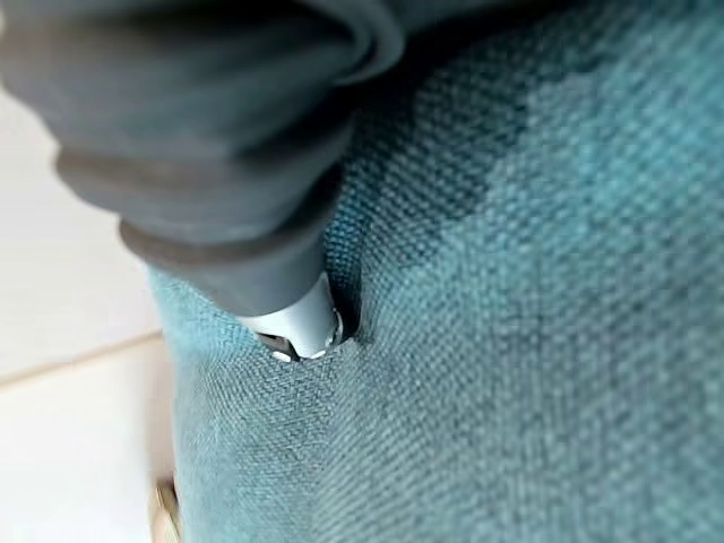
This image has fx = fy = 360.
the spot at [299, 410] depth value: 117 millimetres
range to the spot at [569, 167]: 64 millimetres
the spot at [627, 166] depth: 60 millimetres
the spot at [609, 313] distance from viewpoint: 63 millimetres
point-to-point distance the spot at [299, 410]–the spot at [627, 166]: 104 millimetres
